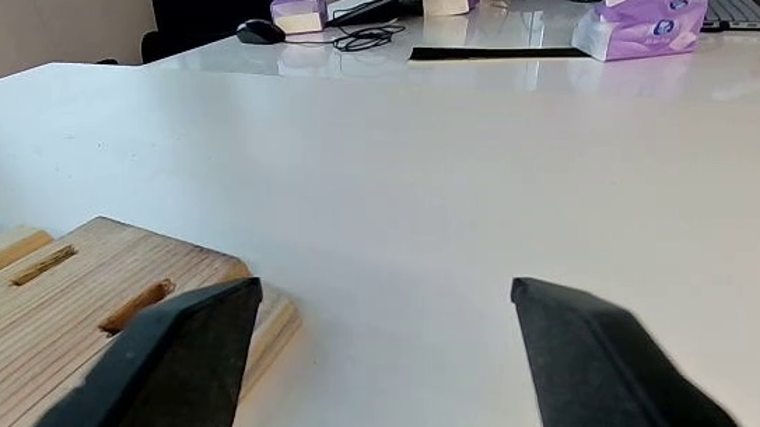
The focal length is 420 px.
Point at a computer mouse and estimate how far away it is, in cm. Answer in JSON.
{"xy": [259, 31], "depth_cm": 79.8}
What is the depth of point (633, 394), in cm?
5.9
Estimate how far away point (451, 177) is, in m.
0.335
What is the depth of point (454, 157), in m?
0.362
